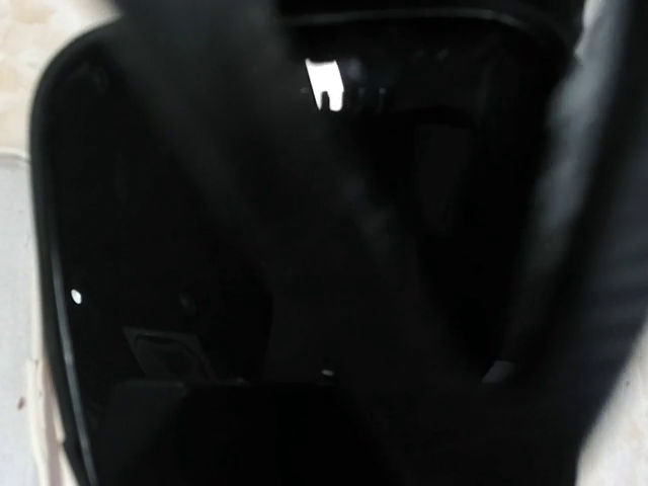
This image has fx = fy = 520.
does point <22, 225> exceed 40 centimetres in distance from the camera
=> No.
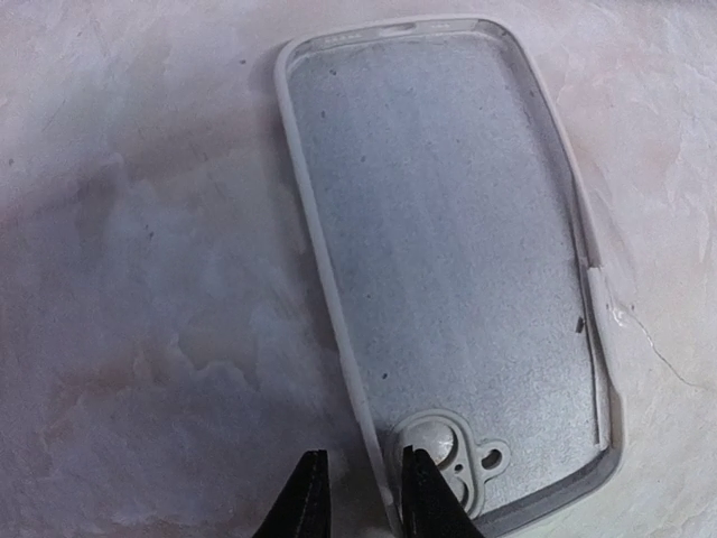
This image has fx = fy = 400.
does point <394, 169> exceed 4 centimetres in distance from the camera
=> Yes.
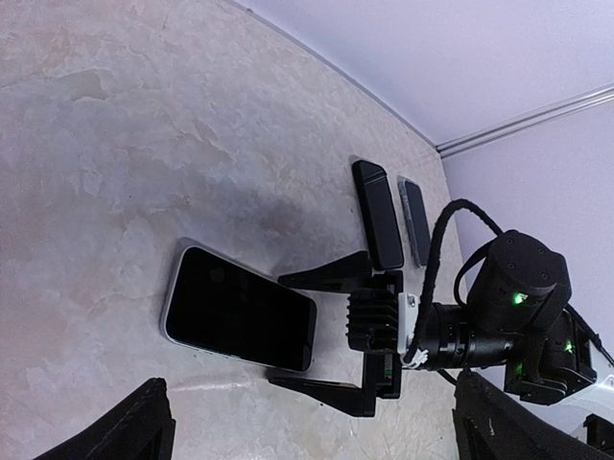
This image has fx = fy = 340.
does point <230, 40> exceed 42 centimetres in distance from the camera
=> No.
